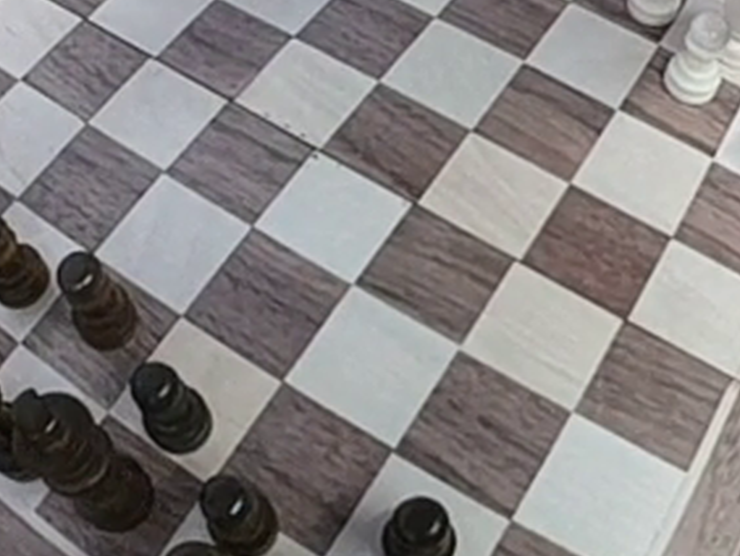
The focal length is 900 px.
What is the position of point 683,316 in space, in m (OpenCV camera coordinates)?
(0.078, 0.010, 0.215)

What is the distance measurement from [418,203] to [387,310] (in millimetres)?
31

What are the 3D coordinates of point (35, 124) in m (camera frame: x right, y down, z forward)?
(-0.097, -0.042, 0.246)

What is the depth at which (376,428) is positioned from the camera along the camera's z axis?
0.672 feet

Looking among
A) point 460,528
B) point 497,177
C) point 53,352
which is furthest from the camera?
point 497,177

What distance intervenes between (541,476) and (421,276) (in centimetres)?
5.7

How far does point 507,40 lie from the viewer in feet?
0.841

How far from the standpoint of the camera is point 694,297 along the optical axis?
21.7 cm

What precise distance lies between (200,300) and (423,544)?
0.270 feet

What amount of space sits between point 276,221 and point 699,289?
0.358ft

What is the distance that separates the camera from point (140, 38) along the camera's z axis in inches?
10.25

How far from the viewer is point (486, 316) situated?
21.7 cm

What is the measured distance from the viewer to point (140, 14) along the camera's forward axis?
10.43 inches

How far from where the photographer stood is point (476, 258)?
8.83 inches

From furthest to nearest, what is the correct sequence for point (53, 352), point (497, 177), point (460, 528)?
point (497, 177) > point (53, 352) > point (460, 528)

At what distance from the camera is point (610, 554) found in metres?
0.189

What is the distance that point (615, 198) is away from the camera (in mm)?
231

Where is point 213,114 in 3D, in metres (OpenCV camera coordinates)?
(-0.044, -0.045, 0.246)

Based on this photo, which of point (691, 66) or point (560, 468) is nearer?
point (560, 468)

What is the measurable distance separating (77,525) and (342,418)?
0.067 m

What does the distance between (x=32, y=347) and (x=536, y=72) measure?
0.513 feet

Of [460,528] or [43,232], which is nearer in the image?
[460,528]

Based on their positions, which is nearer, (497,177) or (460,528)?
(460,528)
